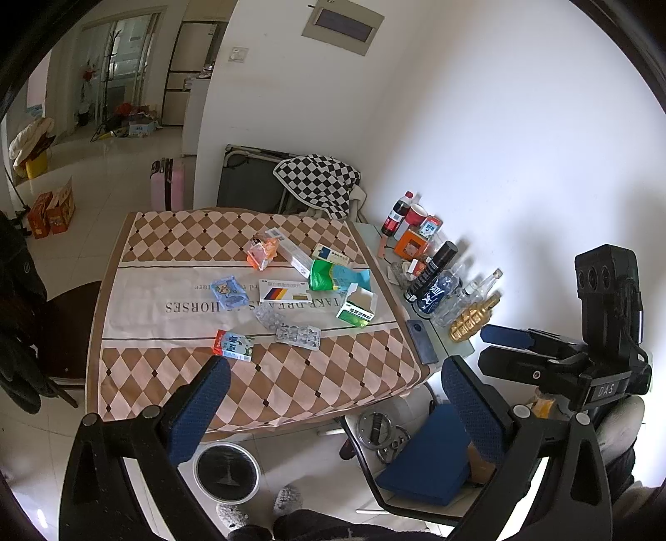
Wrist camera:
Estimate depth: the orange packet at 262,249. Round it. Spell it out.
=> twenty-seven inches
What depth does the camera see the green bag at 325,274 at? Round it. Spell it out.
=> twenty-seven inches
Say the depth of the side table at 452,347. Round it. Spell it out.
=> thirty inches
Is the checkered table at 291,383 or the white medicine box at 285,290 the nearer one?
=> the checkered table
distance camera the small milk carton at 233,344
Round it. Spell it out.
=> nineteen inches
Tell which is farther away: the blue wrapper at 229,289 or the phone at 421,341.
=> the phone
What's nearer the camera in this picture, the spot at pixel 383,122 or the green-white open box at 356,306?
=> the green-white open box at 356,306
